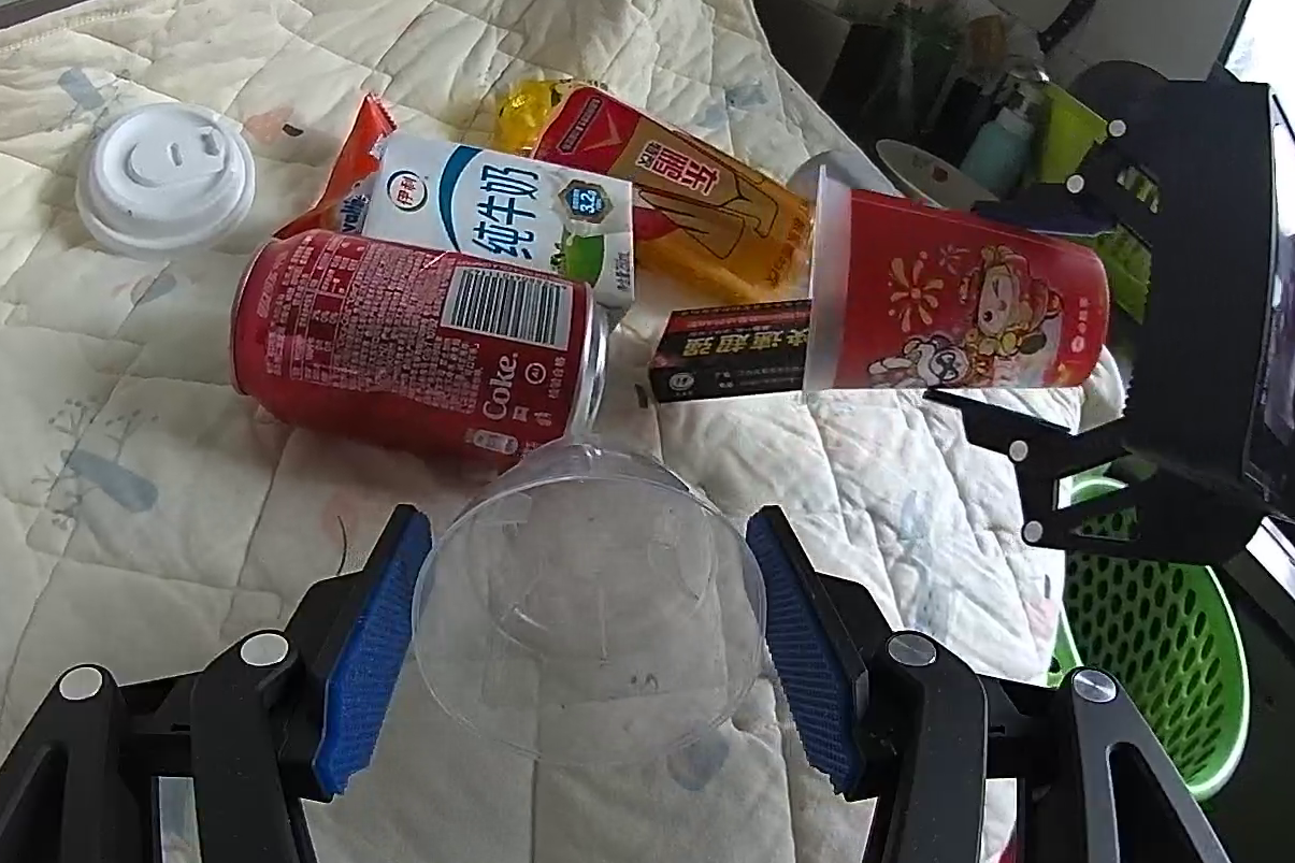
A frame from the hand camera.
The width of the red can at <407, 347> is 6.2 cm.
